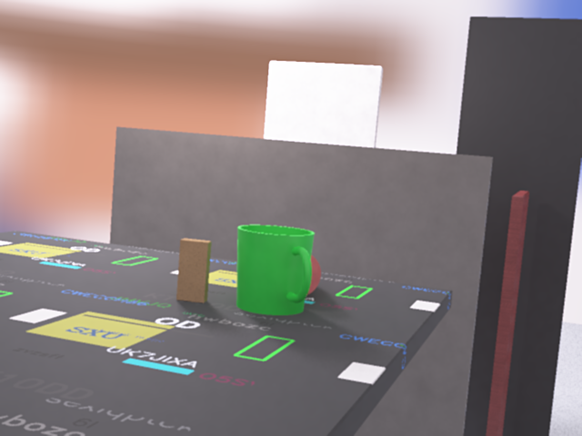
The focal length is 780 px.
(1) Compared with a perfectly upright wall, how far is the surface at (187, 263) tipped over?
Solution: 0 degrees
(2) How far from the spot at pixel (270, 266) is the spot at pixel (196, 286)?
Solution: 4 inches
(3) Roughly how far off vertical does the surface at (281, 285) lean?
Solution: 4 degrees
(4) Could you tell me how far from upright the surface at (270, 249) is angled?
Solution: 3 degrees
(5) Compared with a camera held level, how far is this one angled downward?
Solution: 6 degrees
